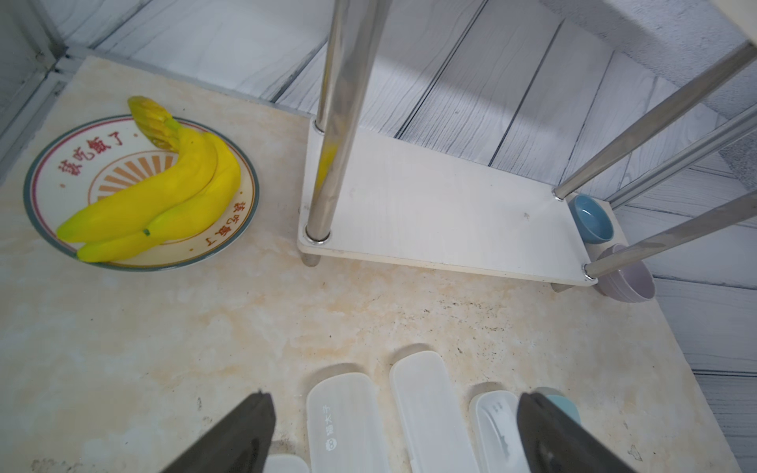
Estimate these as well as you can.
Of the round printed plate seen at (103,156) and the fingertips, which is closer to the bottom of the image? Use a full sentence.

The fingertips are closer to the bottom edge than the round printed plate seen at (103,156).

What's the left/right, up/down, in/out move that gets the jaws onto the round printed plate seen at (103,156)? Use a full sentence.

The fingertips need to go 31.5 centimetres to the left, 4.3 centimetres up and 24.5 centimetres forward.

